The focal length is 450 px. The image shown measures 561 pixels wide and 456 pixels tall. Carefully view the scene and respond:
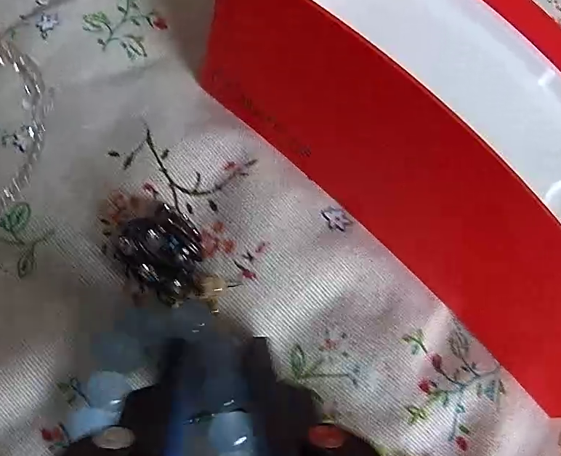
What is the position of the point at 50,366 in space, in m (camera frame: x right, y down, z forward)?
(-0.060, 0.037, 0.103)

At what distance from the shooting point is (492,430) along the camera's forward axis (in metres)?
0.123

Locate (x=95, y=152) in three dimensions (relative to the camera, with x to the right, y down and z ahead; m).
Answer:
(-0.055, -0.023, 0.125)

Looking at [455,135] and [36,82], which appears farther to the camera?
[36,82]

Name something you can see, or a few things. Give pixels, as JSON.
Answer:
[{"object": "clear bead necklace", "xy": [1, 156]}]

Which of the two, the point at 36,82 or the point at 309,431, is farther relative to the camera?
the point at 36,82

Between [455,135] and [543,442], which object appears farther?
[543,442]

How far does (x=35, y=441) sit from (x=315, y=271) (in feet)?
0.301

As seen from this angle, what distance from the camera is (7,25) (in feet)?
0.434

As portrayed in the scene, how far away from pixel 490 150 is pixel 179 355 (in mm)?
87

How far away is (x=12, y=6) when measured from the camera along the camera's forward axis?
5.35 inches

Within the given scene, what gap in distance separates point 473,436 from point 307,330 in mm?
65

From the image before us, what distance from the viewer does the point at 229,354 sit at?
0.111 m

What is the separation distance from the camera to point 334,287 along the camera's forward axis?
0.422 feet

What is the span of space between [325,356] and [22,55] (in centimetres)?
14.1

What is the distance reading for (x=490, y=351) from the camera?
0.134 meters

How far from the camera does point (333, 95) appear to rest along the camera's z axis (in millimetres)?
111

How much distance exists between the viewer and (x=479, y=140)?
9.1 centimetres
